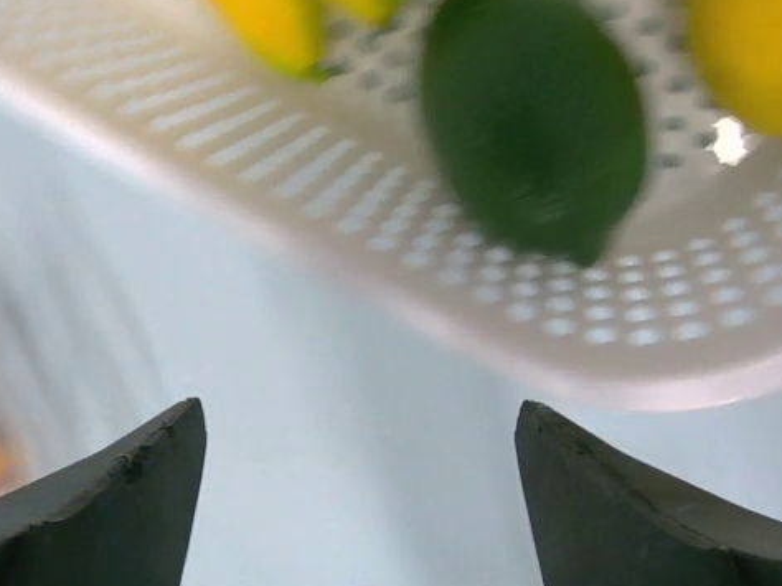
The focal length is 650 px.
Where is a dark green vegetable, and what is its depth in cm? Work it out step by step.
Position in the image: (532, 111)
Edges: (421, 93), (648, 143)
Span in pixels = sqrt((648 - 421)**2 + (143 - 93)**2) = 232 px
Actual span ~ 6.8 cm
Depth = focal length * actual span / span in pixels = 650 * 6.8 / 232 = 19.1 cm
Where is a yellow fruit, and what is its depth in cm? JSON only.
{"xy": [779, 28], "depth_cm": 16.0}
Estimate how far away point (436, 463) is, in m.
0.306
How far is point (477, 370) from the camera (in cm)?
27.9
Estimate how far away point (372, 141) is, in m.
0.241
